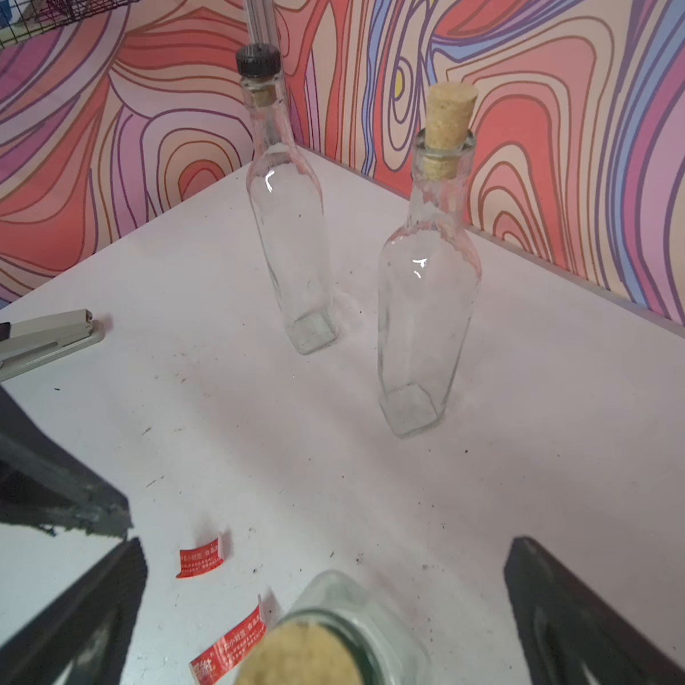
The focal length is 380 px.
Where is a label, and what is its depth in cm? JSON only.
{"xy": [216, 662], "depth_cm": 29.1}
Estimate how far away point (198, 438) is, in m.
0.401
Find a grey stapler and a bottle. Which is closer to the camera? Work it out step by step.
Grey stapler: at (13, 348), depth ≈ 45.5 cm
Bottle: at (284, 189), depth ≈ 30.2 cm
Depths: 30.2 < 45.5
Answer: bottle
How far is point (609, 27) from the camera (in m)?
0.358
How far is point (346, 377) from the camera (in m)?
0.427
